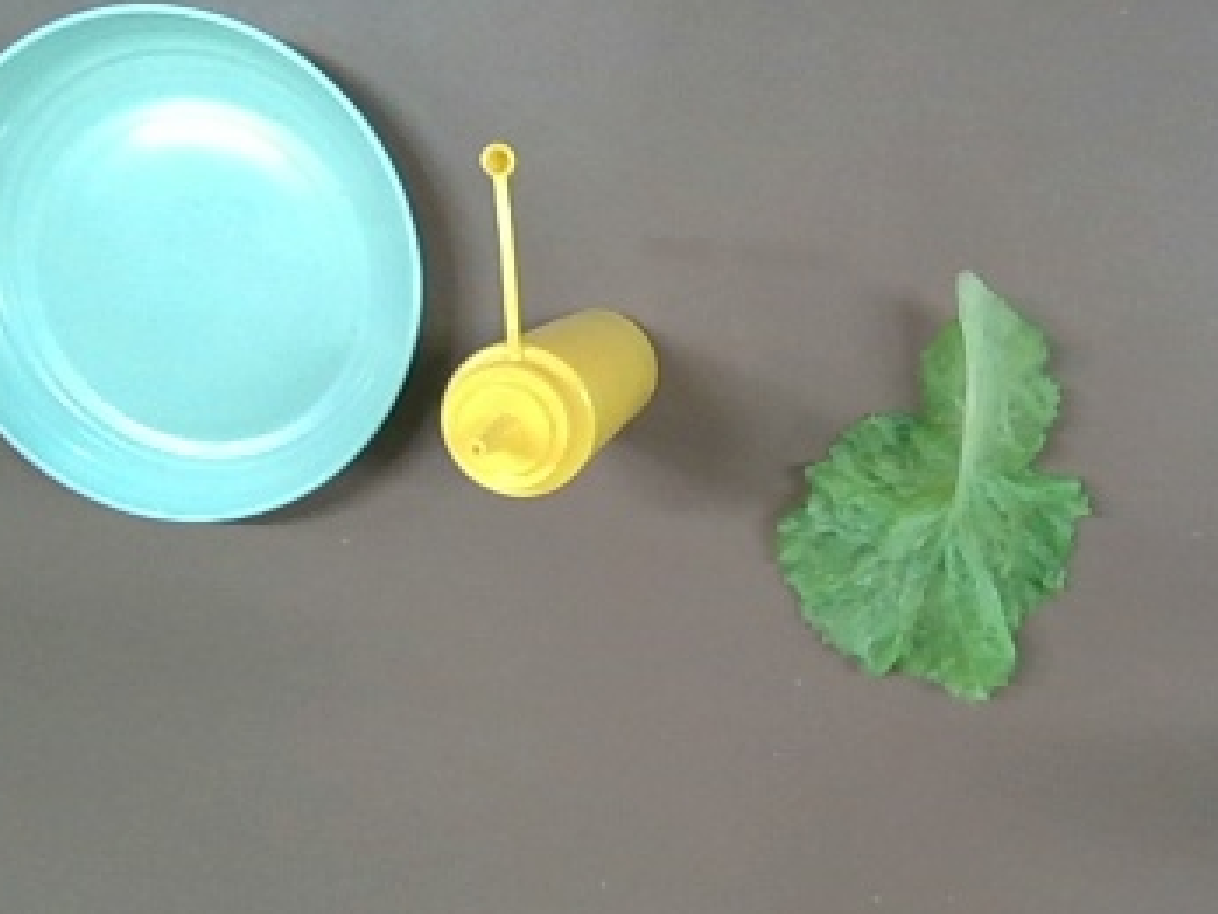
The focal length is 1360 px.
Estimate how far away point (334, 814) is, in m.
0.602
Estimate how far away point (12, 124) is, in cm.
52.1
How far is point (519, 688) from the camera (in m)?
0.585
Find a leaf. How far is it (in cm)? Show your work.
Position in the image: (929, 537)
Edges: (847, 654), (1056, 386)
Span in the image = √((1056 − 847)² + (654 − 386)²) = 340 px
True span ≈ 14.0 cm
Depth = focal length × true span / span in the image = 1360 × 14.0 / 340 = 56.0 cm
